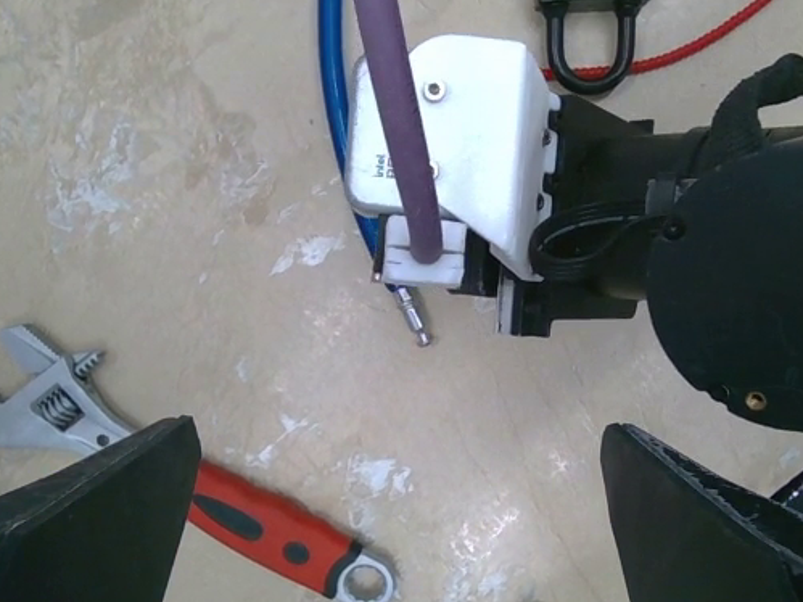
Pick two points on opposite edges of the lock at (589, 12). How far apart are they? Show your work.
Physical span ≈ 4.5 cm
Opposite edges: (541, 12), (638, 12)
Span in pixels = 638 - 541 = 97 px
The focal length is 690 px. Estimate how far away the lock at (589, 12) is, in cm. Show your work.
Depth = focal length · physical span / span in pixels = 690 · 4.5 / 97 = 32.0 cm
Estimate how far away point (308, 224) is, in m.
0.354
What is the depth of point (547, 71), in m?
0.336
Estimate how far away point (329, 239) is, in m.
0.354
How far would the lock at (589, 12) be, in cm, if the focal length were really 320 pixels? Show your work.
Depth = focal length · physical span / span in pixels = 320 · 4.5 / 97 = 14.8 cm
